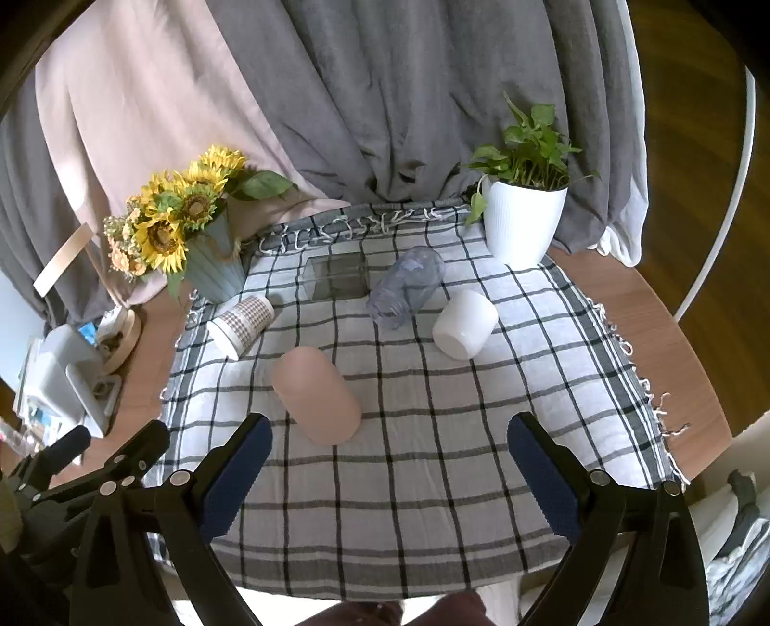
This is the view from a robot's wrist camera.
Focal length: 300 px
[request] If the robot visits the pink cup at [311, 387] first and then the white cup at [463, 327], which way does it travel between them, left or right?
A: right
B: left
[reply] A
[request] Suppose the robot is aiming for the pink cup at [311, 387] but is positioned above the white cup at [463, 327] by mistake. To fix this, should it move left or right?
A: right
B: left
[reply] B
